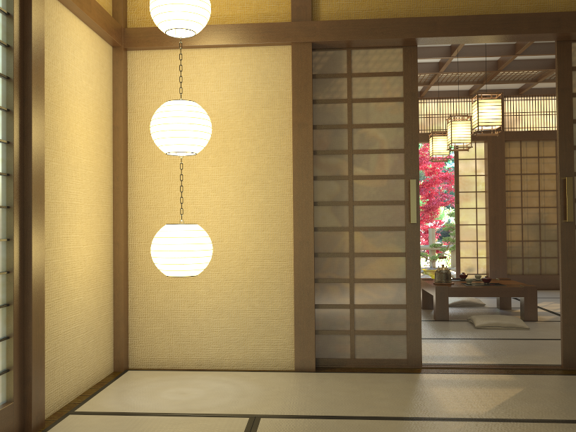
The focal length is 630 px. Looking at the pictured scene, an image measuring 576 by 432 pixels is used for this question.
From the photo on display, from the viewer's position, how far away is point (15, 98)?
9.45 feet

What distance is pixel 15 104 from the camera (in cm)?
288

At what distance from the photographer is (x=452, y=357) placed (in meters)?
4.63

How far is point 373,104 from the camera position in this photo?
4.41 metres

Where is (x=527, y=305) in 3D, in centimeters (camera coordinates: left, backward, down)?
(-240, -636, 89)

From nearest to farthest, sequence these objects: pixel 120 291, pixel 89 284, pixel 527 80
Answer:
pixel 89 284 → pixel 120 291 → pixel 527 80

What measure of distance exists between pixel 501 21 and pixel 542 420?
8.26 ft

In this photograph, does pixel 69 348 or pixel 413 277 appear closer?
pixel 69 348

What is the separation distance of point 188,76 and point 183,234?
4.49 ft

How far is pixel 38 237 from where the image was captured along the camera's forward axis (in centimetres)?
302

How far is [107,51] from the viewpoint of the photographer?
4184 mm

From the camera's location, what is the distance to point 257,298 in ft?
14.1

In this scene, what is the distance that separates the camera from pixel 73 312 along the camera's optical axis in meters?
3.57

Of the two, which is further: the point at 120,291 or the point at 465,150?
the point at 465,150

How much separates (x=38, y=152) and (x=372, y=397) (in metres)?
2.22

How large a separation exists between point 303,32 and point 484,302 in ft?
16.2

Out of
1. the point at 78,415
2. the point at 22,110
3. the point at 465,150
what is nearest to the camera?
the point at 22,110

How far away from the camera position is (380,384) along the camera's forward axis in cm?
385

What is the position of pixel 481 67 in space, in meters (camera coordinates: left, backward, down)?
(-2.43, -7.94, -1.87)

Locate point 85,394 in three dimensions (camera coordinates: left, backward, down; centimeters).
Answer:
(119, -367, 105)

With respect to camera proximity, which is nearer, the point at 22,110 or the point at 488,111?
the point at 22,110

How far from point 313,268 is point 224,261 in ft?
2.02

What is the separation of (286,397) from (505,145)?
23.3 ft
